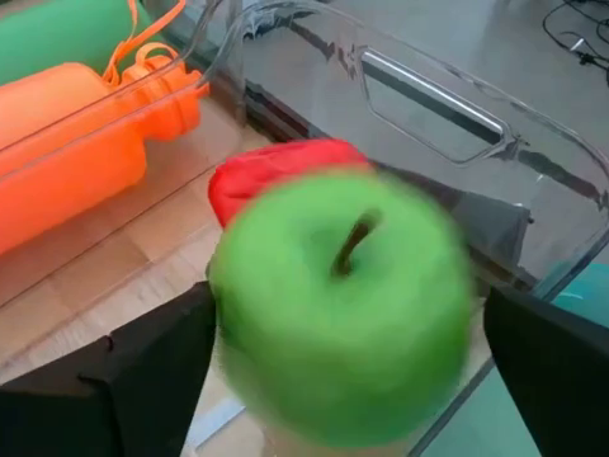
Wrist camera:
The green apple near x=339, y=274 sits 12 mm from the gripper's fingertips.
